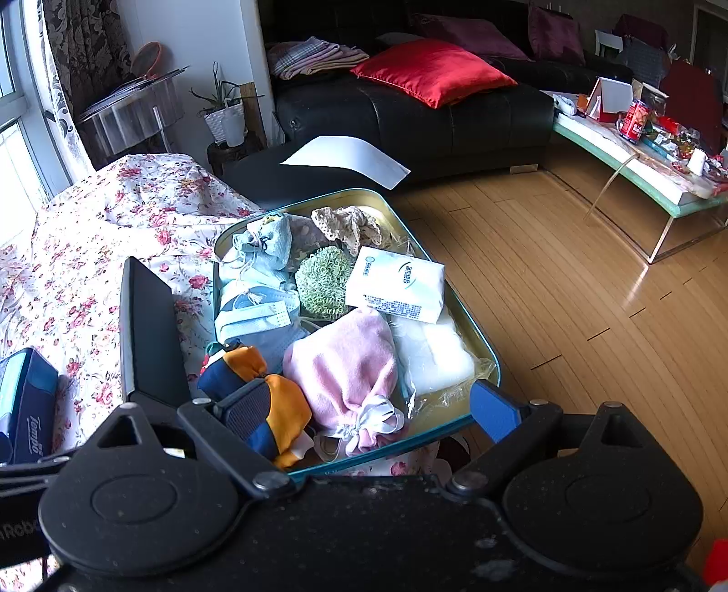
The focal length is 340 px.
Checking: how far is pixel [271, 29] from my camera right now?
Depth: 55.9 in.
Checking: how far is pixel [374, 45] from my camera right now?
Depth: 61.8 in.
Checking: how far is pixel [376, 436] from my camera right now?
Depth: 7.6 in.
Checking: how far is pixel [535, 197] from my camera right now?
Depth: 42.1 in.
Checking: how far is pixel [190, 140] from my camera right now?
Depth: 37.6 in.
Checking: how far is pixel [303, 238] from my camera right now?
Depth: 11.7 in.
